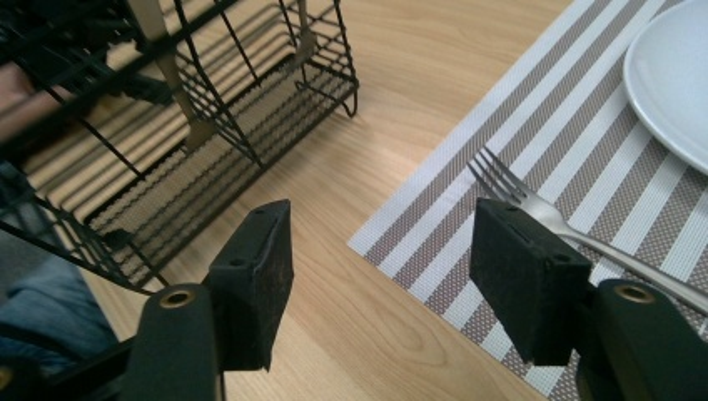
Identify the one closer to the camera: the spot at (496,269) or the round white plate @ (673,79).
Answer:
spot at (496,269)
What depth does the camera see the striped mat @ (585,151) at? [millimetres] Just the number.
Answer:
225
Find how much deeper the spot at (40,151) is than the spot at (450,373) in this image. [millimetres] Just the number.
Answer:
179
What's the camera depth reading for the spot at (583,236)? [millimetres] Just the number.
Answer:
191
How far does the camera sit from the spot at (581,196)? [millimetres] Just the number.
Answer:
209
